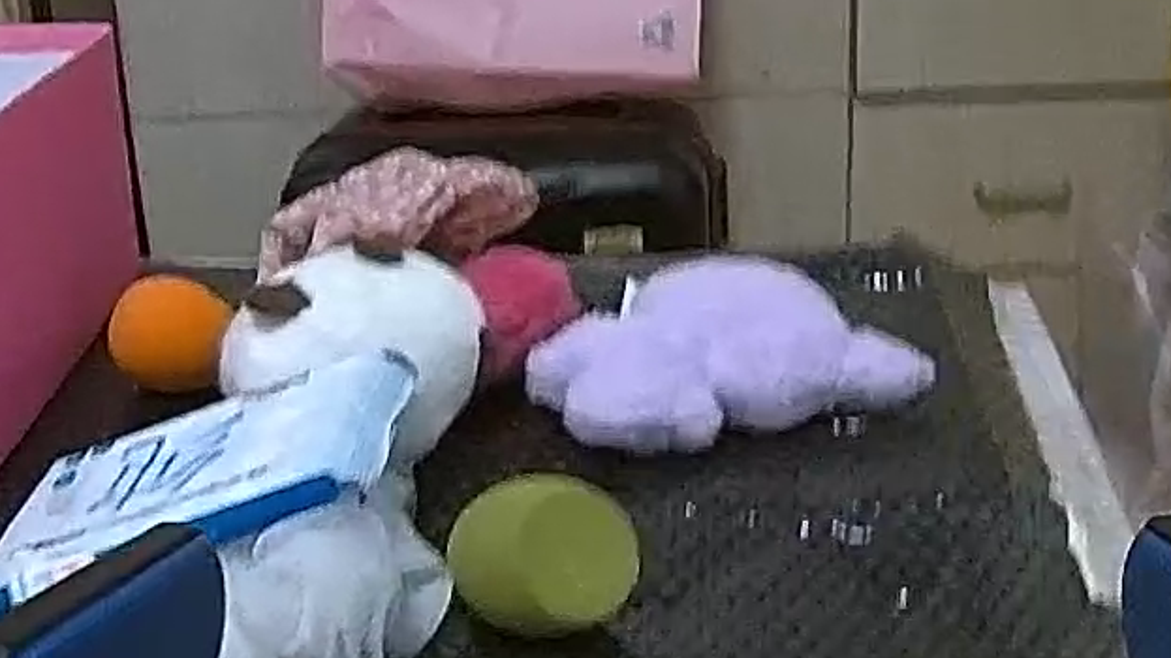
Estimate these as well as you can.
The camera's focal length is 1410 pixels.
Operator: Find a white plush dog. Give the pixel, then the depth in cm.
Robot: (358, 329), 40.3 cm
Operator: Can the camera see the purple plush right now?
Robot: yes
